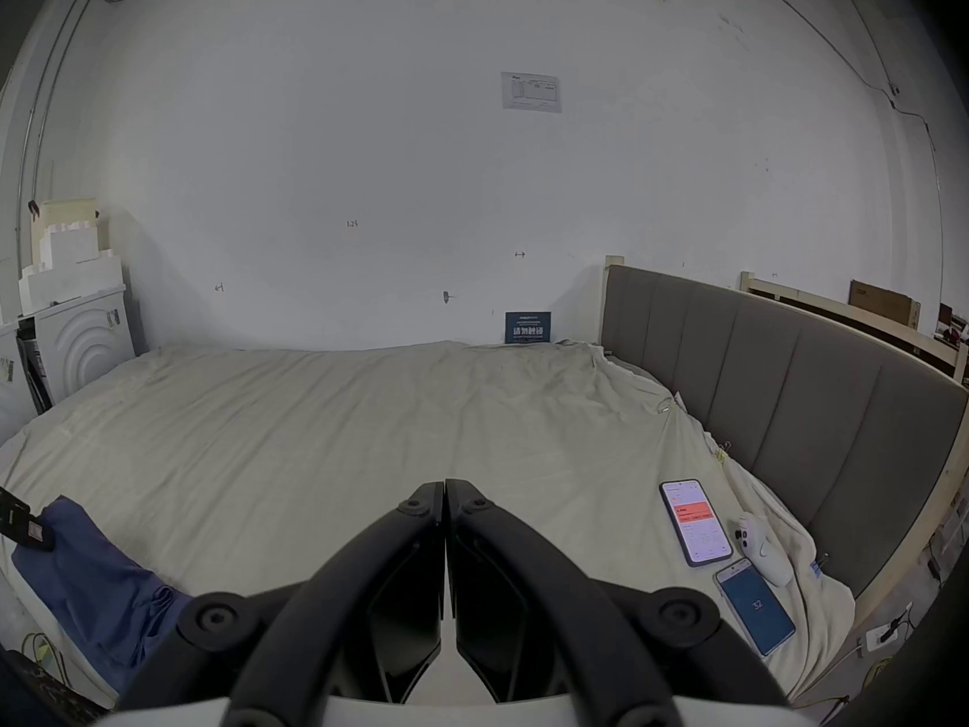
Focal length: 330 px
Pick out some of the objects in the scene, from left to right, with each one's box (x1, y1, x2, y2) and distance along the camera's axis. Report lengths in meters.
- dark blue card: [505, 312, 551, 343], 1.219 m
- smartphone: [660, 479, 733, 567], 0.313 m

